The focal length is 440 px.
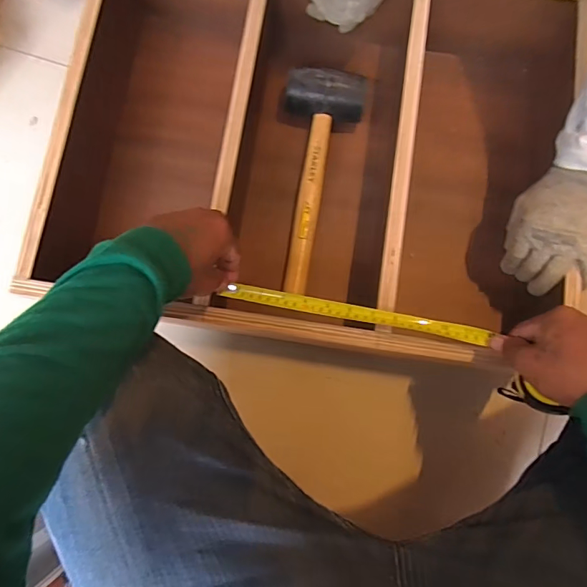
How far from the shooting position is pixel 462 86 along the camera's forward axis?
0.687m

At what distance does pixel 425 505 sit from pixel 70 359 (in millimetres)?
512

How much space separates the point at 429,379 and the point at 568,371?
27.1 centimetres

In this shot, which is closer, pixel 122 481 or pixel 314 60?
pixel 122 481

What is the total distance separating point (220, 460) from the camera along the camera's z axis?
1.227ft

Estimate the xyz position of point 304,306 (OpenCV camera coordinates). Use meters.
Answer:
(0.012, 0.015, 0.498)

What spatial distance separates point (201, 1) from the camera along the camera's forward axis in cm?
64.8

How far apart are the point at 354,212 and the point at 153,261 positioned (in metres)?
0.378

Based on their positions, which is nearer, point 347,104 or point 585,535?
point 585,535

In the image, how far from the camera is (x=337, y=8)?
0.559 m

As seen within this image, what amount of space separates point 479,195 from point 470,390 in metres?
0.281

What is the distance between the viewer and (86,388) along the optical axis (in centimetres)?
29.8

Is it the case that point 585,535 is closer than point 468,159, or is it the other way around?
point 585,535

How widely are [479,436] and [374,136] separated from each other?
1.504 feet

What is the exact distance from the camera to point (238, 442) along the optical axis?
39.7cm

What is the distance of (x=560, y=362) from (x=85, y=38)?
635 millimetres

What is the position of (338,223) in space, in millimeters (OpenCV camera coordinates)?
(67, -103, 656)

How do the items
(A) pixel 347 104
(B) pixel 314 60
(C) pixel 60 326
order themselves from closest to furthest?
1. (C) pixel 60 326
2. (A) pixel 347 104
3. (B) pixel 314 60

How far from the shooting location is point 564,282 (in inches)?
20.09

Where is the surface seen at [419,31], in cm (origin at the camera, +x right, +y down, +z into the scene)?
(15.7, -32.9, 55.7)

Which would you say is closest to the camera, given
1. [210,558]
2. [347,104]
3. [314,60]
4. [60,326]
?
[60,326]

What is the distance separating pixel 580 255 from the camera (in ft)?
1.635

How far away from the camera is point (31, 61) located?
690mm
